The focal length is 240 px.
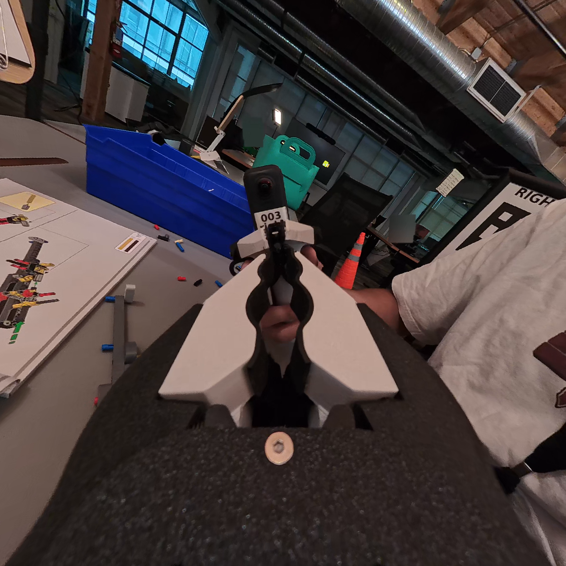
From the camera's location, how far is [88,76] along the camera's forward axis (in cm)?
309.5

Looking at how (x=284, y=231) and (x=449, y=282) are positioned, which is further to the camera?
(x=449, y=282)

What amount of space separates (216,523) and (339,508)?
0.070ft

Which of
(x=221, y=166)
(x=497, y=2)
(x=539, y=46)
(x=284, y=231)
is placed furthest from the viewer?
(x=539, y=46)

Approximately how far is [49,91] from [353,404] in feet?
17.576

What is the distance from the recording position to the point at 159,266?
1.110 ft

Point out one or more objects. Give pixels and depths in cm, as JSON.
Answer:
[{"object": "worktop", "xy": [171, 269], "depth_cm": 34.6}]

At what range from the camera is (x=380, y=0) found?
8.104 ft

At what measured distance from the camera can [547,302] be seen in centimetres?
26.4

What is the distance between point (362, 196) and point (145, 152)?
108.8 centimetres

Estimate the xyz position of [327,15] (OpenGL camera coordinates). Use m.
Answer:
(0.669, 4.061, -3.605)

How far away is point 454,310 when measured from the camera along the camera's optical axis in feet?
1.209

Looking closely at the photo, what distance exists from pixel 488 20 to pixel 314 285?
489.1cm

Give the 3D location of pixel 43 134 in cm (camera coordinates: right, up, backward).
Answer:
(-50.3, 31.1, -49.8)

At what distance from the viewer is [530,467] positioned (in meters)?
0.218

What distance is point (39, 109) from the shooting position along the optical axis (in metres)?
0.542

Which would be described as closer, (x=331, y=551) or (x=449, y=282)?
(x=331, y=551)

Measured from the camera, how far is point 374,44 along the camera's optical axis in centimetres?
365.3
